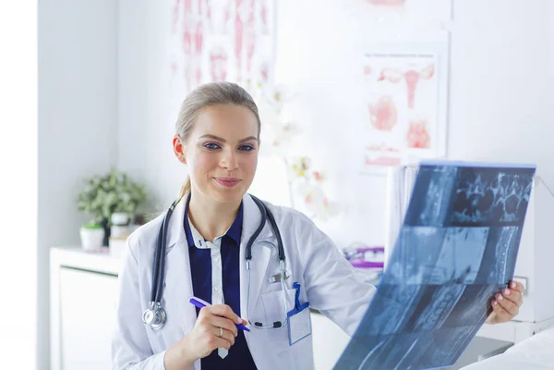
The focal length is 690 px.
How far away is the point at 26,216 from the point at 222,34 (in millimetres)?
1115

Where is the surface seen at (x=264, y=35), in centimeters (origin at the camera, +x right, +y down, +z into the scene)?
(-5, -58, 265)

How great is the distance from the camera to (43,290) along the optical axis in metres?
2.88

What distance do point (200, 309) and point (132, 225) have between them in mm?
1614

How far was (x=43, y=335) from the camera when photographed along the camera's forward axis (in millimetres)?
2898

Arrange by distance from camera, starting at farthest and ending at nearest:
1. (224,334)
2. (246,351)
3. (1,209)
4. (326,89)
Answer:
(1,209)
(326,89)
(246,351)
(224,334)

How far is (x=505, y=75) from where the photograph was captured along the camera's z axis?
6.79 feet

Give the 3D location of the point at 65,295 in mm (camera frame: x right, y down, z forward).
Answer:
(-868, 452, 2812)

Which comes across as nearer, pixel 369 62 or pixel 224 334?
pixel 224 334

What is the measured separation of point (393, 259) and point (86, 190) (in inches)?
89.5

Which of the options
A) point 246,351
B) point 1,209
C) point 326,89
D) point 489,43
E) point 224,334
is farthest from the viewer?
point 1,209

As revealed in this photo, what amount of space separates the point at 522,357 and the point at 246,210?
2.16 feet

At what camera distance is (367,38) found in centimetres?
237

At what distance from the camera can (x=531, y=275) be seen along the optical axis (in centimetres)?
174

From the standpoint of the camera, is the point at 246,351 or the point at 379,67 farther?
the point at 379,67

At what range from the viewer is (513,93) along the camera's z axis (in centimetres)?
205

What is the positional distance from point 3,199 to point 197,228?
171 cm

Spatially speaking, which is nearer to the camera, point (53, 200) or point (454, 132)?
point (454, 132)

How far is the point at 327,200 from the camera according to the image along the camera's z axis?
8.09ft

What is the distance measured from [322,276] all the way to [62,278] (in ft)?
5.36

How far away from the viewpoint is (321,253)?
1.53 m

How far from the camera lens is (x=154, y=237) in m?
1.53

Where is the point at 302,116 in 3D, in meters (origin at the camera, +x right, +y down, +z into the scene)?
(0.09, -0.26, 2.55)
